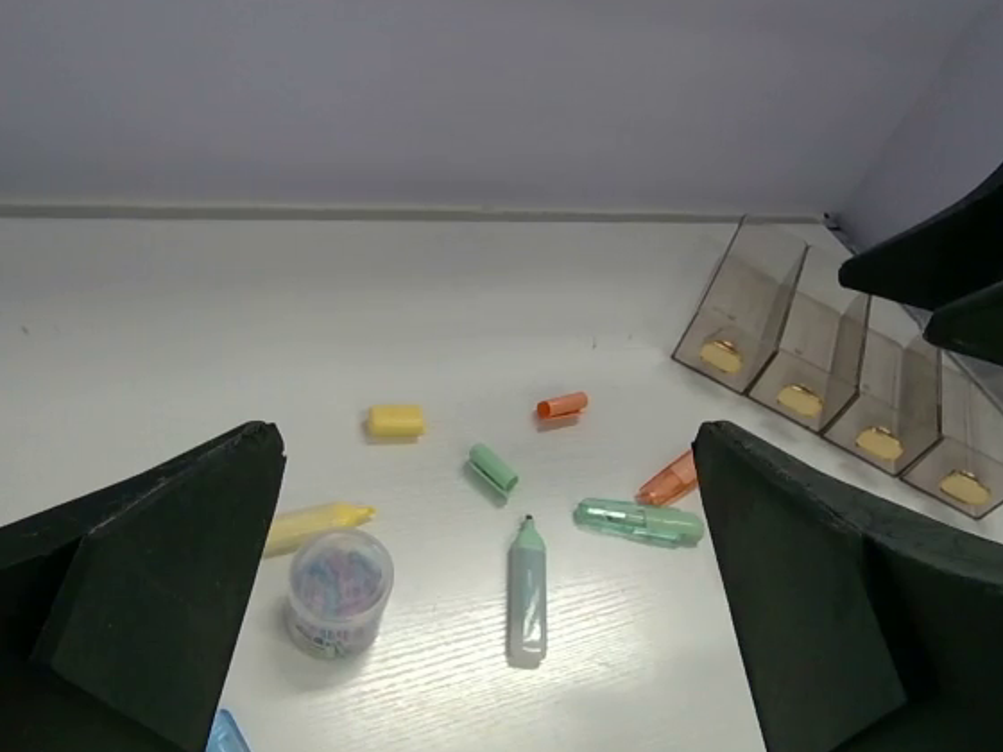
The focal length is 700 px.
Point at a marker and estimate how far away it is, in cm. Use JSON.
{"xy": [525, 589], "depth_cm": 46.3}
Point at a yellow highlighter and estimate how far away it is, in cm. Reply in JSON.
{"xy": [317, 525], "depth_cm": 45.2}
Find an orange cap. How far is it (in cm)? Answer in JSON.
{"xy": [561, 403], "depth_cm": 57.1}
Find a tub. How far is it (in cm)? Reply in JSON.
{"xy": [341, 591], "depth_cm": 39.2}
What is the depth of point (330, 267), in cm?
64.3
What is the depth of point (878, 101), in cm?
86.8
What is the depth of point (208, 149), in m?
0.647
